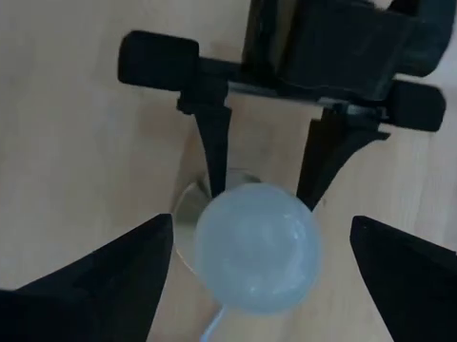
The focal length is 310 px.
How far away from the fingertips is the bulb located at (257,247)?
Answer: 25 millimetres.
